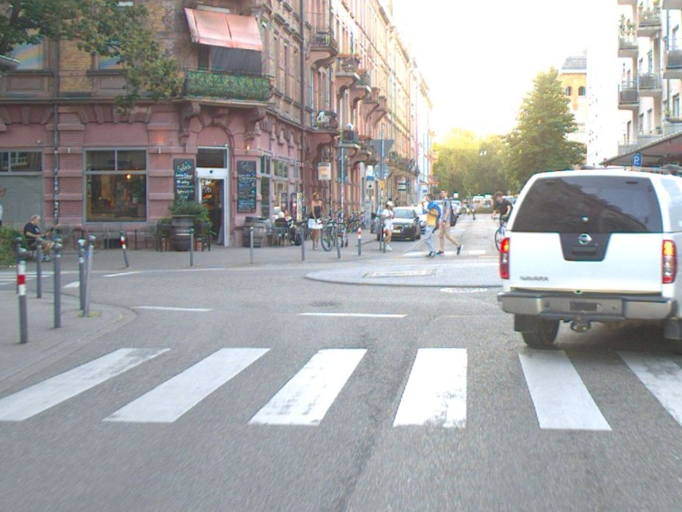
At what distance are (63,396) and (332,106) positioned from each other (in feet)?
166

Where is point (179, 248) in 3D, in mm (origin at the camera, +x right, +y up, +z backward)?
(-4837, 244, -36589)

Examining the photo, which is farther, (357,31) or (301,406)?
(357,31)

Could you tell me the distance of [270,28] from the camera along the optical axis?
41.8 meters

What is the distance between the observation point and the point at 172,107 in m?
37.7

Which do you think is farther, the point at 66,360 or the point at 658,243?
the point at 66,360

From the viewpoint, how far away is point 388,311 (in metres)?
15.9

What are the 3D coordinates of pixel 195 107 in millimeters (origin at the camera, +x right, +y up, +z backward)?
(-4468, 4405, -37343)

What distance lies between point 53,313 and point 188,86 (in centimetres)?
2202

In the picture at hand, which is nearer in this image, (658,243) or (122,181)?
(658,243)

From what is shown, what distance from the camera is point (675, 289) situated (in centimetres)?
1043

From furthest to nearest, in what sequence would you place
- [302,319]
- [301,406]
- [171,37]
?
[171,37] > [302,319] > [301,406]

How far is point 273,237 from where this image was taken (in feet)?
138

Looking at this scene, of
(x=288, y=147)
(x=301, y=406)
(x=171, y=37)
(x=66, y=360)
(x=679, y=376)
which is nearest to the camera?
(x=301, y=406)

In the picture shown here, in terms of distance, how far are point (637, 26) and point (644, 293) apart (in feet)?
182

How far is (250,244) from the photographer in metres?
38.8

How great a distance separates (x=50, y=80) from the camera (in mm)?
38099

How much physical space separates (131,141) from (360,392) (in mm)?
29675

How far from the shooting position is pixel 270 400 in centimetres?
909

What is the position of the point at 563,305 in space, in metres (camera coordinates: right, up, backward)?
(2.07, -0.45, -10.87)

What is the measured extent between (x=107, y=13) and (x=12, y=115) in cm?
663

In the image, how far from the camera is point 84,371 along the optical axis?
1087 cm

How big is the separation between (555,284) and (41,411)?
184 inches
